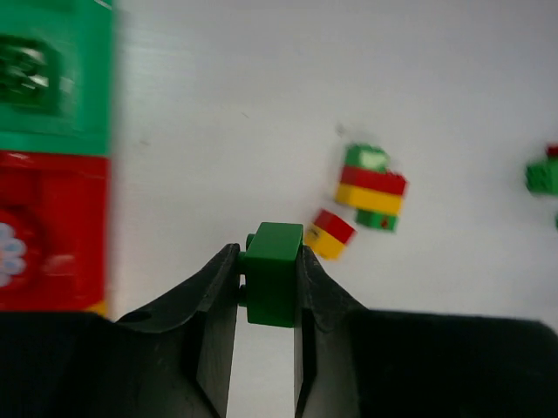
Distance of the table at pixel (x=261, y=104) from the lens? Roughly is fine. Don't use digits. three hundred eighteen millimetres
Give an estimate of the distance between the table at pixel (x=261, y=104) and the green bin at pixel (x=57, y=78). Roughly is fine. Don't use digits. one hundred sixty-six millimetres
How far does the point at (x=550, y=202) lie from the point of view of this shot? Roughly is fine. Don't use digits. four hundred seventy-six millimetres
